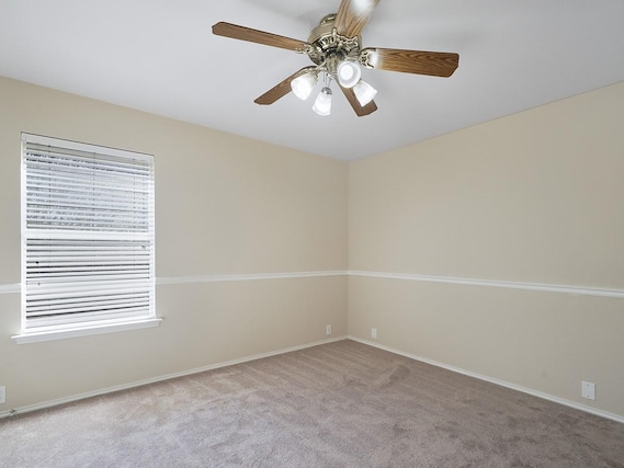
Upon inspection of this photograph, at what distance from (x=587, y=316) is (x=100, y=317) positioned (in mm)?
4069

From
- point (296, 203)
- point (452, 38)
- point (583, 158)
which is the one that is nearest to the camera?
point (452, 38)

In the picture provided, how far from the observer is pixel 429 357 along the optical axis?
12.3 ft

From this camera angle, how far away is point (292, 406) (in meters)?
2.77

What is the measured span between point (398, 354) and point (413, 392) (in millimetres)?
1070

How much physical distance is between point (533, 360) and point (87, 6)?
4.06m

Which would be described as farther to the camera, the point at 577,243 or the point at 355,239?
the point at 355,239

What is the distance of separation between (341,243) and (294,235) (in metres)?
0.82

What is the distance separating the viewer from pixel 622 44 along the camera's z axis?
204cm

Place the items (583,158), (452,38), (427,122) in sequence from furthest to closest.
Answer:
(427,122), (583,158), (452,38)

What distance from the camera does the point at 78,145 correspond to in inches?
116

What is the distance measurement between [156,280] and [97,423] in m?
1.23

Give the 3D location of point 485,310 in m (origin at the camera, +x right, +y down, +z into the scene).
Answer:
(1.71, 0.76, 3.29)

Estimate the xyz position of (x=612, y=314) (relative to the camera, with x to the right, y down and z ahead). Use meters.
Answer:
(2.29, 0.61, 2.52)

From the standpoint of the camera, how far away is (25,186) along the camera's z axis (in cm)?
275

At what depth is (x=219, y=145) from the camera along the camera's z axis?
3.72 m

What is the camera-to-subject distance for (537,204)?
2.95 meters

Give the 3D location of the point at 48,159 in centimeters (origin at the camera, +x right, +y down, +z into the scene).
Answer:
(-215, -61, 285)

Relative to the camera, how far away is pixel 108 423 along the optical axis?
2.51 meters

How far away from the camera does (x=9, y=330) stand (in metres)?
2.65

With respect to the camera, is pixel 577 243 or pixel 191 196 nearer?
pixel 577 243

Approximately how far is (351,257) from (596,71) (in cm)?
325

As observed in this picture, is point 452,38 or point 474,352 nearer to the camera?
point 452,38
